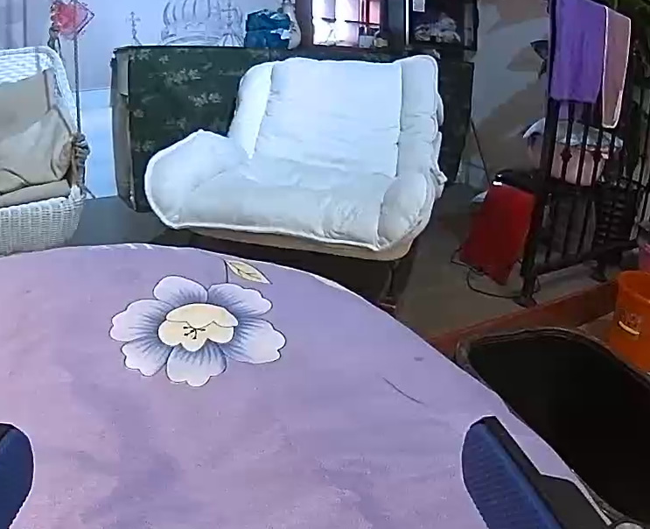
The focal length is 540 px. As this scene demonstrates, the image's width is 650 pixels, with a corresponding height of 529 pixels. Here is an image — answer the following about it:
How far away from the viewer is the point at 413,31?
2.754m

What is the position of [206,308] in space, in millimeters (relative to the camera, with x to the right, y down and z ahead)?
(-101, 38, 451)

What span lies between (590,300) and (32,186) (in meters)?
1.906

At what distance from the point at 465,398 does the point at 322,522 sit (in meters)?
0.150

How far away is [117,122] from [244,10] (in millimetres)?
915

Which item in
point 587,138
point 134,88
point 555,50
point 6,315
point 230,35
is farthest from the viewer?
point 230,35

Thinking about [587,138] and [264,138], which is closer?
[587,138]

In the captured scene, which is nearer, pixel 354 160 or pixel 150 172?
pixel 150 172

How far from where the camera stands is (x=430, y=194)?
4.207 ft

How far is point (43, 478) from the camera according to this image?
26.3cm

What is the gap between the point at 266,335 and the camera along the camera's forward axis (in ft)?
1.412

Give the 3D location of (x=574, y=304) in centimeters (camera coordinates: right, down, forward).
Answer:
(90.2, 13.7, 178.3)

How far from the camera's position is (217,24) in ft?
8.377

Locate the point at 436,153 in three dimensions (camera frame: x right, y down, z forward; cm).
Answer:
(39.6, -38.5, 183.9)

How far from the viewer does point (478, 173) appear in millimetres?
3037

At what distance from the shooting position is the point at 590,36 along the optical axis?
139.3cm

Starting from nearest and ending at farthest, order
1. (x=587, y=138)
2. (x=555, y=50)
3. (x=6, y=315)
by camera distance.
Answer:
(x=6, y=315) → (x=555, y=50) → (x=587, y=138)

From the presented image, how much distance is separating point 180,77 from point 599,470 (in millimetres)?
2152

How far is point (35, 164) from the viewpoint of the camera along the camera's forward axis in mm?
1338

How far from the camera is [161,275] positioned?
49.2 cm

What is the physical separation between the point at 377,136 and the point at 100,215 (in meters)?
1.234

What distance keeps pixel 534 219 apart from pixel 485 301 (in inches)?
12.08
